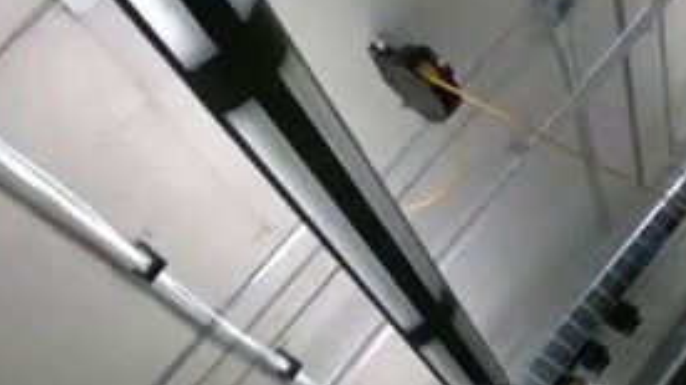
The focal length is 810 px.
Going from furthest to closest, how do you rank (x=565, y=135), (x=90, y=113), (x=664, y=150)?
(x=664, y=150) → (x=565, y=135) → (x=90, y=113)

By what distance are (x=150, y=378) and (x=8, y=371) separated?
52.5 centimetres

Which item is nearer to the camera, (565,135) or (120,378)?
(120,378)

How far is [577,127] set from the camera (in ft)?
12.48

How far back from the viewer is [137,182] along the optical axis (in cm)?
247.0

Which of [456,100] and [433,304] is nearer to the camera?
[433,304]

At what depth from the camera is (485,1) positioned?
307.6cm

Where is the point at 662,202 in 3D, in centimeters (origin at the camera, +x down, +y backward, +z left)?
(5.6, -447.2, -181.7)

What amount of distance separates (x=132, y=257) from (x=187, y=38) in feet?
4.14

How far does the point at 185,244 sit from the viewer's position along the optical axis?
269.2 centimetres

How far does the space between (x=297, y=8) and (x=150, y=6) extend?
1219 millimetres

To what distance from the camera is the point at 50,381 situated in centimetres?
258.0

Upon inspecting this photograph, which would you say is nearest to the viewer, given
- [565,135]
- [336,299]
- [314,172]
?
[314,172]

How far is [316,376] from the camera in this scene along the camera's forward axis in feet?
11.25

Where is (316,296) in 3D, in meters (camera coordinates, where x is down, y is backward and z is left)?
(0.422, -3.212, 0.102)

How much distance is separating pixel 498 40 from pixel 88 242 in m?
1.74

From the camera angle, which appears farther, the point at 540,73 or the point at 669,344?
the point at 669,344

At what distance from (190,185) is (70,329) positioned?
0.59 m

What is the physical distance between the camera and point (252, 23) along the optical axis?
4.855 feet

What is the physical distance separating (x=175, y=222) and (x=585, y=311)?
2.71m

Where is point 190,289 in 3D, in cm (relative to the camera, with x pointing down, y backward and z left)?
(33.7, -277.6, 52.2)

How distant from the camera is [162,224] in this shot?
259.9 centimetres

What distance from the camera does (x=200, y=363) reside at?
2974mm
